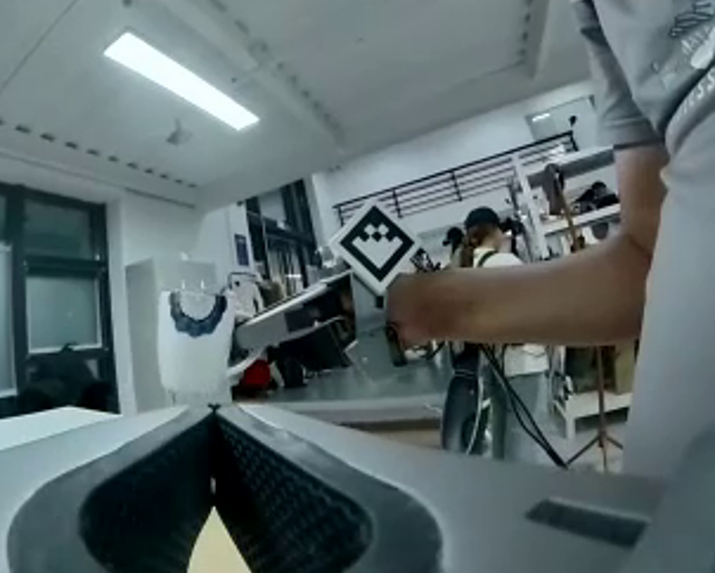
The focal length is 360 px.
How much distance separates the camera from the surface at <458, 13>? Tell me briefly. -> About 2.25 meters.
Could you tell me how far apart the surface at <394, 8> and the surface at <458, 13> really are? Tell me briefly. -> Roughly 0.54 meters in a straight line.
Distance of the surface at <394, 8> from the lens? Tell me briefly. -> Around 2.05 meters.
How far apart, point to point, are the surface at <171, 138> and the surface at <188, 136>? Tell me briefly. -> ~0.13 meters
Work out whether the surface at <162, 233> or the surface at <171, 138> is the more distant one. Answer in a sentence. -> The surface at <162, 233> is further.
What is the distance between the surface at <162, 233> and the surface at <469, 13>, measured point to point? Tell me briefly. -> Around 3.57 meters, point to point.
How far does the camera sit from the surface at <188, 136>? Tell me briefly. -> 2.17 meters from the camera.
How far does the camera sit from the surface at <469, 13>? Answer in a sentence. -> It's roughly 2.28 meters from the lens.
